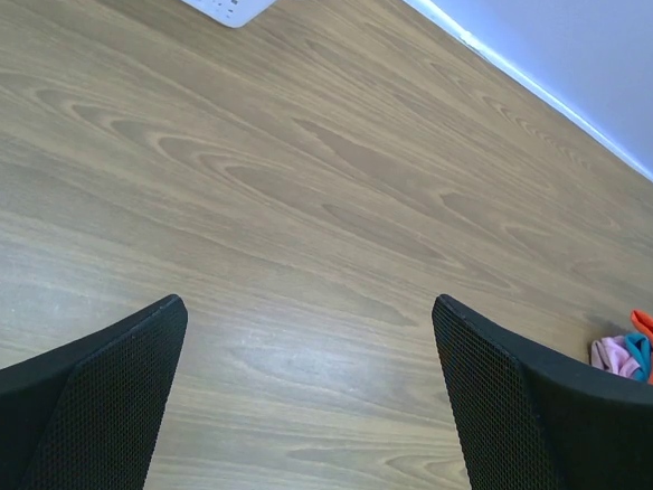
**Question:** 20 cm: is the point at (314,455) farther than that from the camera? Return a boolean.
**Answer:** True

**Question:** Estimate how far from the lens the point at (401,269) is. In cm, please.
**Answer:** 44.2 cm.

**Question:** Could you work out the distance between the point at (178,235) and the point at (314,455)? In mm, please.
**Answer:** 208 mm.

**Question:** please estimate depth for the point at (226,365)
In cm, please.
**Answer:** 33.4 cm.

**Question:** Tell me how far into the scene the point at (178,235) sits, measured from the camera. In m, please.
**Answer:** 0.339 m.

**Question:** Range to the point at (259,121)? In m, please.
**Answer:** 0.398 m.

